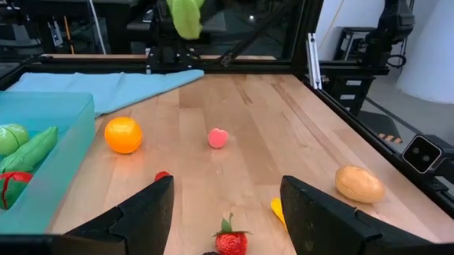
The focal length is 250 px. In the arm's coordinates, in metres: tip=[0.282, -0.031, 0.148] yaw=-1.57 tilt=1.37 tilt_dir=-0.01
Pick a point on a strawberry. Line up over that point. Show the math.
Strawberry: pixel (232, 242)
Where the gripper would land: below the picture
Gap right in the picture ≈ 0.020 m
Gap up in the picture ≈ 0.073 m
Picture right, in the arm's axes = (cos(yaw), sin(yaw)) = (cos(-1.57), sin(-1.57)) = (0.001, -1.000)
Picture up, in the arm's axes = (-sin(yaw), cos(yaw)) = (1.000, 0.001)
Move = gap right × picture right + gap up × picture up = 0.020 × (0.001, -1.000) + 0.073 × (1.000, 0.001) = (0.073, -0.020) m
New position = tip + move = (0.282, -0.031) + (0.073, -0.020) = (0.355, -0.051) m
Length of the move = √(0.073² + (-0.020)²) = 0.076 m
Already lined up (within 0.02 m)? 0.076 ≥ 0.02, so no
